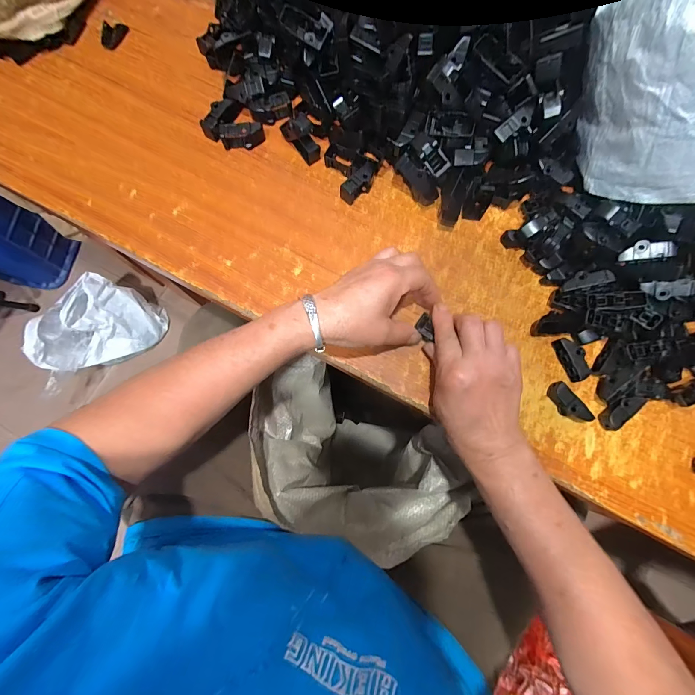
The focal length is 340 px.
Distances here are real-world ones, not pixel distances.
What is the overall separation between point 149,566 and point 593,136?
1.755 ft

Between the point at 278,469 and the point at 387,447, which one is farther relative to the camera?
the point at 387,447

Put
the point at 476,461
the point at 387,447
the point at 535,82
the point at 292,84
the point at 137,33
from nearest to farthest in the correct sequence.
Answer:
the point at 476,461 < the point at 535,82 < the point at 292,84 < the point at 137,33 < the point at 387,447

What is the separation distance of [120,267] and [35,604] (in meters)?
1.073

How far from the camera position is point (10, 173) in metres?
0.406

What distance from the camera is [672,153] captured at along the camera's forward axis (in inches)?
11.49

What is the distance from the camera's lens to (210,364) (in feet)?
0.899

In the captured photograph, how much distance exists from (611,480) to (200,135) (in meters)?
0.599

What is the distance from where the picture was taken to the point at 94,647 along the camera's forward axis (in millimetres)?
166

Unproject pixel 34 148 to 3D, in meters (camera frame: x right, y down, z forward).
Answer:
(-0.383, -0.243, 0.411)

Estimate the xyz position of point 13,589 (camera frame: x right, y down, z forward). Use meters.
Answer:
(-0.154, 0.112, 0.155)

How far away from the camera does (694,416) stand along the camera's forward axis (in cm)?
34.5

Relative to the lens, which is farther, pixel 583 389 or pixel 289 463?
pixel 289 463

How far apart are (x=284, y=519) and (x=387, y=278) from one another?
306 millimetres

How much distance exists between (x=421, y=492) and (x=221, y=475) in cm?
24.7

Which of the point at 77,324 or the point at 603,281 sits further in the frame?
the point at 77,324

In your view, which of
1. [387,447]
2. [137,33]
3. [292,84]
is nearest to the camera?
[292,84]

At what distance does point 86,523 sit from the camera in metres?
0.211

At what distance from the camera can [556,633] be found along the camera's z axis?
24.8cm

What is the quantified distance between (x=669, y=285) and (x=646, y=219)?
70mm

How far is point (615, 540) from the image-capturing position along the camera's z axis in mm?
877

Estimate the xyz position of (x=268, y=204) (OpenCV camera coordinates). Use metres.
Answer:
(-0.094, -0.170, 0.399)

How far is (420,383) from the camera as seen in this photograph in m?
0.350
